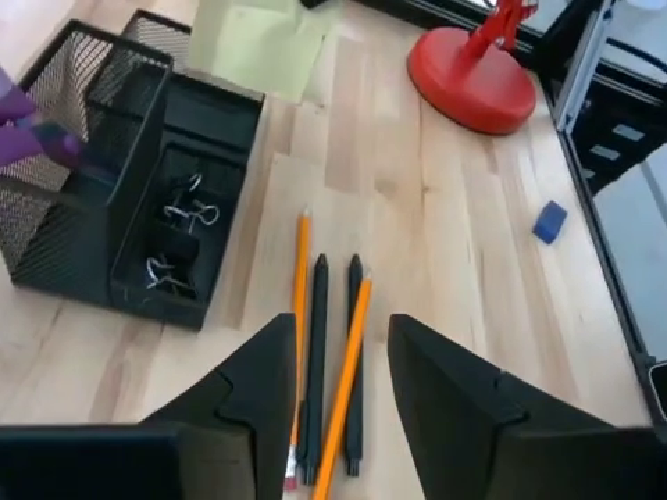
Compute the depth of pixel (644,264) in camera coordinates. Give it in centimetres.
188.7 centimetres

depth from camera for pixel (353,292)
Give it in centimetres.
30.9 centimetres

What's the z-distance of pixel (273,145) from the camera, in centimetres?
36.0 centimetres

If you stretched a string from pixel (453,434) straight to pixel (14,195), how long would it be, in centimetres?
19.0 centimetres

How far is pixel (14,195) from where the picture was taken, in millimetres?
176 millimetres

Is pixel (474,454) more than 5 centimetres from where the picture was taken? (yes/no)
yes

